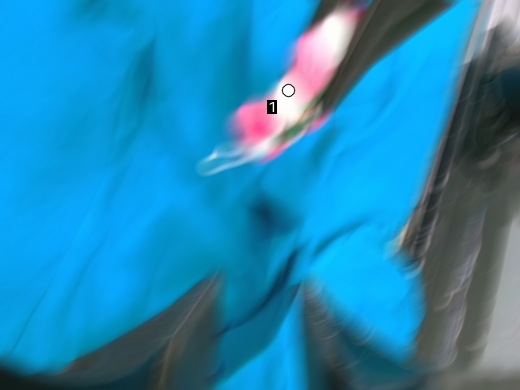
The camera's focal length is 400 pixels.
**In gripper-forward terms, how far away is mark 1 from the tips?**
39 millimeters or so.

